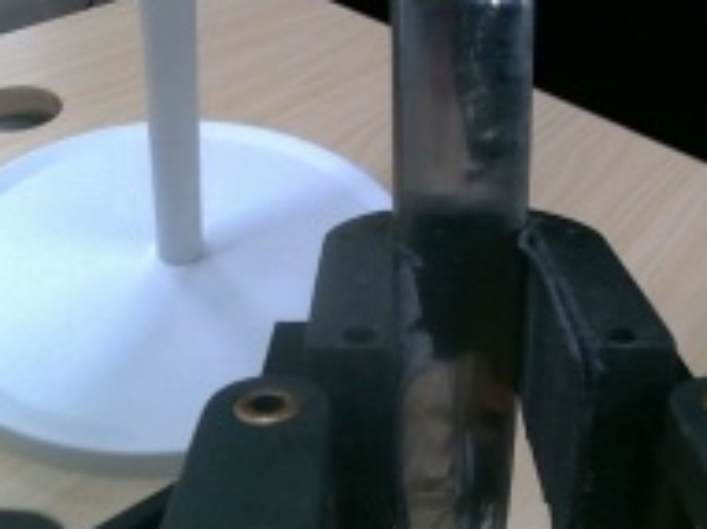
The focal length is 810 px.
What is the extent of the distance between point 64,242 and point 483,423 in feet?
0.936

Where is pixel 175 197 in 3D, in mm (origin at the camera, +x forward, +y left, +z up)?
(319, 70, 26)

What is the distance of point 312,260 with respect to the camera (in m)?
0.348

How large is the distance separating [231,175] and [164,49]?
0.374ft

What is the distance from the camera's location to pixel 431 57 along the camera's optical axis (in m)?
0.083

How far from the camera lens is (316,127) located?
0.451 metres

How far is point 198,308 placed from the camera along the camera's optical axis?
0.321 m

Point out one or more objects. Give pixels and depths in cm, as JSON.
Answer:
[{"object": "flat shiny shaft", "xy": [460, 120], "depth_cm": 8.5}]

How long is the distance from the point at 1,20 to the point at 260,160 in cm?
143.1

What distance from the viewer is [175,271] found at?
336 mm

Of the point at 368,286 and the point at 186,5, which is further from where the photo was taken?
the point at 186,5

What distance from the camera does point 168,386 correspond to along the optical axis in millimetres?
290

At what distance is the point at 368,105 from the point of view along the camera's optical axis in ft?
1.555

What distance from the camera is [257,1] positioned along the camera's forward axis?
0.573 meters

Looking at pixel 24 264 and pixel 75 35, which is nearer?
pixel 24 264

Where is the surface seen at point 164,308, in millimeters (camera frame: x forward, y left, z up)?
(320, 74, -17)

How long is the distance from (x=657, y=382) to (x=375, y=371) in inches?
1.05

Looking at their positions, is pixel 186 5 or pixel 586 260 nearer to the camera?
pixel 586 260
